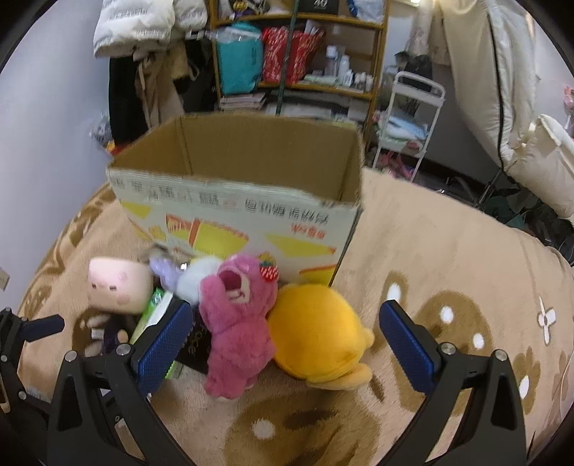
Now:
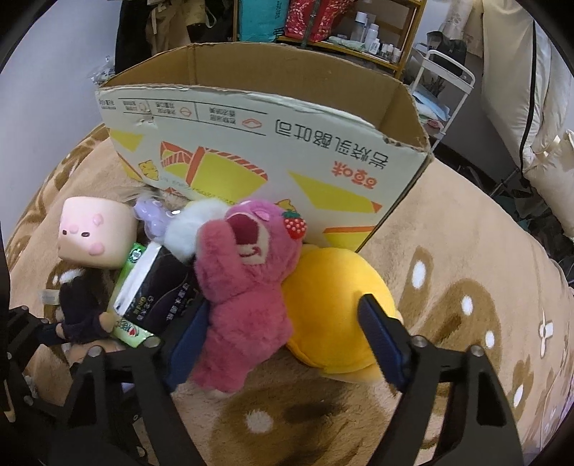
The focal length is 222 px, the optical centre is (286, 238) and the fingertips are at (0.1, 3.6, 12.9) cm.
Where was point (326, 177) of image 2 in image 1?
[289, 235]
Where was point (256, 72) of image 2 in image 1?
[236, 139]
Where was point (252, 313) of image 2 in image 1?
[242, 338]
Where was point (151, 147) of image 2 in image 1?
[158, 217]
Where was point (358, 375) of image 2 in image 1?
[339, 383]
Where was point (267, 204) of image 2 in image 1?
[248, 259]
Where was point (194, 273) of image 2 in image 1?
[199, 313]
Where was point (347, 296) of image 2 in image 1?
[320, 321]
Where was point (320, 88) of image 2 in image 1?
[288, 150]
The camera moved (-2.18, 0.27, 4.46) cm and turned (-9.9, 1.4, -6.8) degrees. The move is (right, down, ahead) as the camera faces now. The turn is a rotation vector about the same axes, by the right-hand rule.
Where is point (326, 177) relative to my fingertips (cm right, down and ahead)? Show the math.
Match in image 1: (289, 235)
Lens distortion: small
Without the rotation = (289, 235) rotated by (9.9, -1.4, 6.8) degrees = (286, 196)
Disparity in x = 286 - 326 = -40 px
Pixels from centre = 286 - 286 = 0 px
Depth = (focal length × move right - pixels from centre × move ahead) / disparity = (222 × (-2.18) - 0 × 4.46) / (-40) = (-483.96 - 0) / (-40) = -483.96 / (-40) = 12.1 cm
Right of the camera = (x - centre x) × depth / focal length = (326 - 286) × 12.1 / 222 = 2.2 cm
Down from the camera = (y - centre y) × depth / focal length = (177 - 238) × 12.1 / 222 = -3.3 cm
Offset = (right, down, depth) - fingertips = (2.2, -3.3, 12.1) - (0.1, 3.6, 12.9) = (2.1, -6.9, -0.8) cm
Would closing now pinch that exact spot? no
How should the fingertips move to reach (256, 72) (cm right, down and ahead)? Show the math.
Match in image 1: (236, 139)
Lens distortion: too large to triangulate
Estimated depth ≈ 19.3 cm
Right of the camera ≈ -3.3 cm
Down from the camera ≈ -18.3 cm
Offset = (right, down, depth) - fingertips = (-3.3, -18.3, 19.3) - (0.1, 3.6, 12.9) = (-3.4, -21.9, 6.4) cm
Would closing now pinch that exact spot? no
